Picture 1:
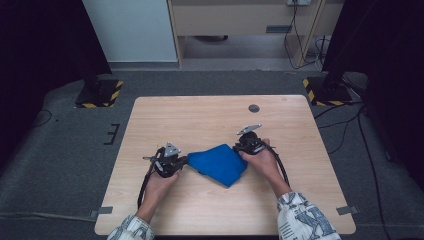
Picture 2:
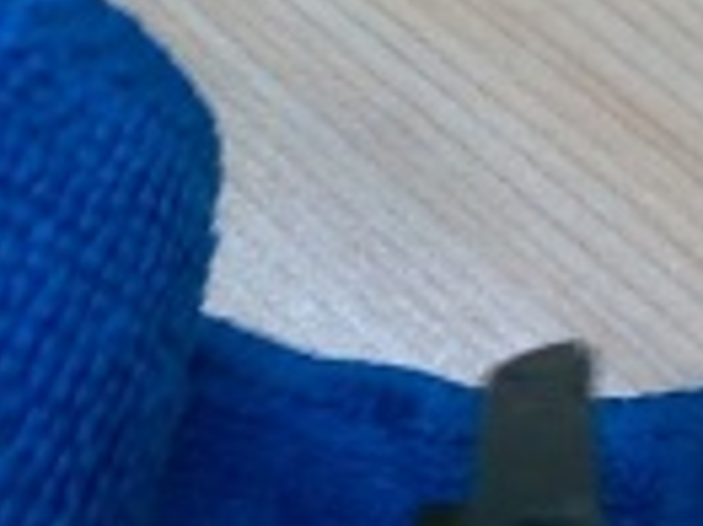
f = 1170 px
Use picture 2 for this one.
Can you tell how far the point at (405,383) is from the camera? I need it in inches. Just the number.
4
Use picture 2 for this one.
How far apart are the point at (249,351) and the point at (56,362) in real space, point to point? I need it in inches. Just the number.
1
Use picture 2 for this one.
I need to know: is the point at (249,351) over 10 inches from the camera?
No
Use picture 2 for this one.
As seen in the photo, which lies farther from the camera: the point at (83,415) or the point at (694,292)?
point at (694,292)
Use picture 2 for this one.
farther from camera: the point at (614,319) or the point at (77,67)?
point at (614,319)
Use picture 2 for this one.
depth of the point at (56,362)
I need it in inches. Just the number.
3
